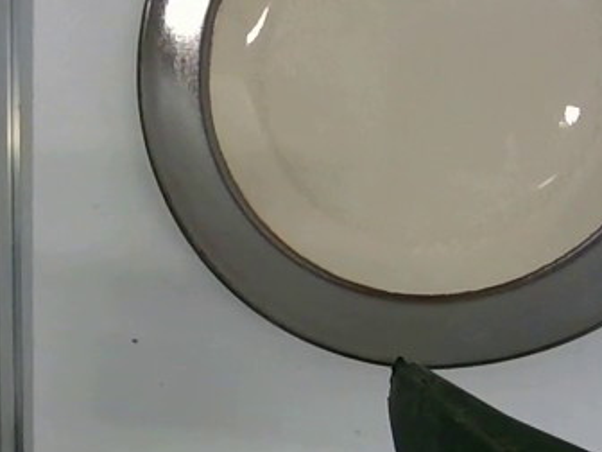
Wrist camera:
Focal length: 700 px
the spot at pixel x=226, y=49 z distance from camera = 12.1 in
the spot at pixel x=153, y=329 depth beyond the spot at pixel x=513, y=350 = 2.7 in
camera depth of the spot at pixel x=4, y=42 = 13.7 in
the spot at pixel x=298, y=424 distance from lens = 12.2 in
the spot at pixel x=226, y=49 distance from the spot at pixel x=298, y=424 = 6.6 in
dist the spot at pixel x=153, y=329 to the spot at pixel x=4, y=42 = 6.4 in
